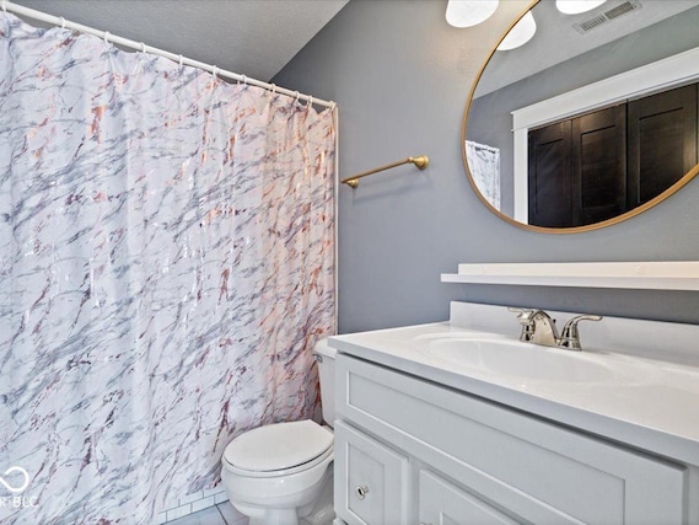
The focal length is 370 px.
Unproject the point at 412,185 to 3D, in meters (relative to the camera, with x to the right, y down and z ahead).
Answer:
(0.25, -0.31, 1.51)

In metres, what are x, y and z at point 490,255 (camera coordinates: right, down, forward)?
(0.46, -0.02, 1.22)

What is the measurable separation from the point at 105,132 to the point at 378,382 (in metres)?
1.38

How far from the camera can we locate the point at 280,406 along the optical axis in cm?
181

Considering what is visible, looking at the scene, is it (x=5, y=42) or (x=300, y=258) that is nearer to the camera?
(x=5, y=42)

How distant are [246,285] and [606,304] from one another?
1356 mm

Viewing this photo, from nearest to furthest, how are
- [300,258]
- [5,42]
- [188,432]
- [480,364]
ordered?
1. [480,364]
2. [5,42]
3. [188,432]
4. [300,258]

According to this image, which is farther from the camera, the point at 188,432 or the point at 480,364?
the point at 188,432

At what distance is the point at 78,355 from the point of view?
52.5 inches

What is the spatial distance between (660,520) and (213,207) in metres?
1.62

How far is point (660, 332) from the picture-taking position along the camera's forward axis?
845mm

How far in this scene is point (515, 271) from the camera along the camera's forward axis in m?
1.11

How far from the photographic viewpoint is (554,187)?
1079 mm

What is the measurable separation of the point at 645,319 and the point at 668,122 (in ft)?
1.50

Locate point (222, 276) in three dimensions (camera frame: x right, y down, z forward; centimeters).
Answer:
(-57, 6, 164)

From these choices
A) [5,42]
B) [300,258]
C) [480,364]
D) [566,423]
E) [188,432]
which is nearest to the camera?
[566,423]

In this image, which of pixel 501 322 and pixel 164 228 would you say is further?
pixel 164 228

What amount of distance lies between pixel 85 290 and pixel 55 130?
0.59 metres

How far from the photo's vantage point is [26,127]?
1251 mm

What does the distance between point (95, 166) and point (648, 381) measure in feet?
5.68

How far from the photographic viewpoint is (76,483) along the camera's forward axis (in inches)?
53.0

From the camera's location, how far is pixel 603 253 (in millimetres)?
969

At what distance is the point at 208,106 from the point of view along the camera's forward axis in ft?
5.27
